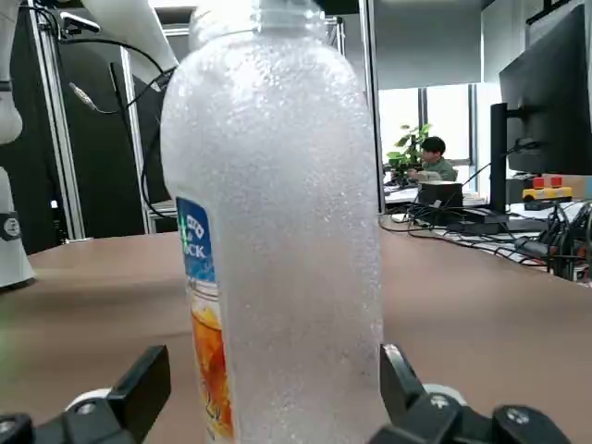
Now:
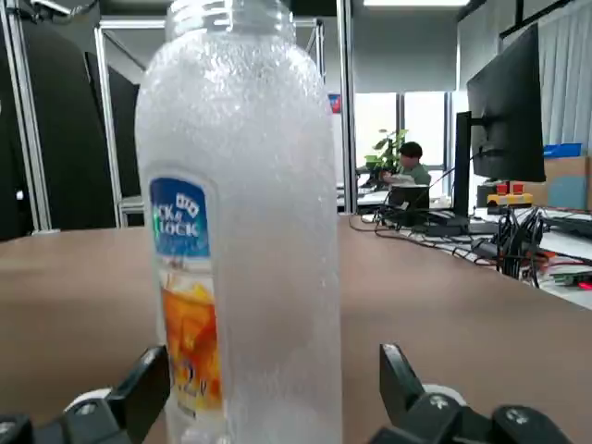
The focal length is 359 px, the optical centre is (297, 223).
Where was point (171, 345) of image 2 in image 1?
moved
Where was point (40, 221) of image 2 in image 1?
[74, 230]
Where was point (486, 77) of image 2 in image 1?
[521, 66]
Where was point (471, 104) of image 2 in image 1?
[504, 95]
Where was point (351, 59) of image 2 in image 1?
[374, 56]
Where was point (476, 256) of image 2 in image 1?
[522, 256]
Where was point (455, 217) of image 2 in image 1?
[492, 214]
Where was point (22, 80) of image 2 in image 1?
[55, 96]
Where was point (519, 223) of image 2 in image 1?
[570, 220]
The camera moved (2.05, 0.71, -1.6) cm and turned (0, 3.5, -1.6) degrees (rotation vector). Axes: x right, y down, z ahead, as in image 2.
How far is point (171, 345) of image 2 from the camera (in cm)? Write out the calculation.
Match in image 1: it moved, so can't triangulate
Estimated depth ≈ 13.2 cm
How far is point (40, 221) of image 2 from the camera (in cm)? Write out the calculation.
Match in image 1: (74, 230)
Lens distortion: small
With the camera's turn undone = (74, 230) rotated by (0, -3.5, 1.6) degrees = (42, 223)
Shift in x = 42 − 40 = 2 px, too small to triangulate
Estimated depth ≈ 123.1 cm
